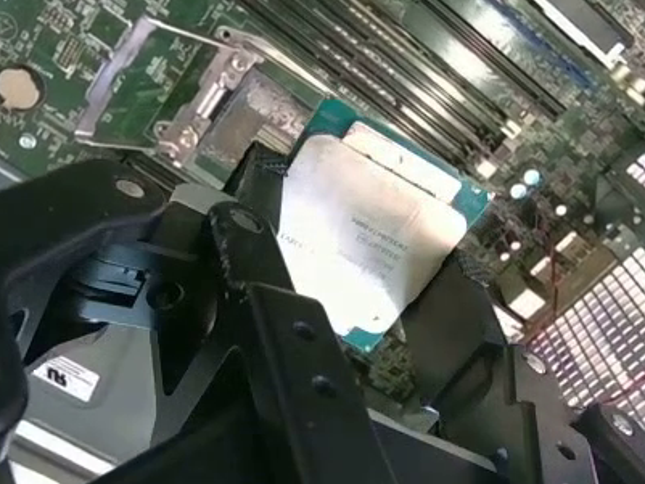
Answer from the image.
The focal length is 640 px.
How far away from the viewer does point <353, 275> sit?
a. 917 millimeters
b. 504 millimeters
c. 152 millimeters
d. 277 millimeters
c

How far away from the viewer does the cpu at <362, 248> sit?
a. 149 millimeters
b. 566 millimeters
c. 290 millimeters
a

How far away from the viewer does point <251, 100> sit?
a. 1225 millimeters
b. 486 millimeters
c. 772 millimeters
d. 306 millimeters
d

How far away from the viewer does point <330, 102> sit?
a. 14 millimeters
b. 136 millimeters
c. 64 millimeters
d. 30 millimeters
b

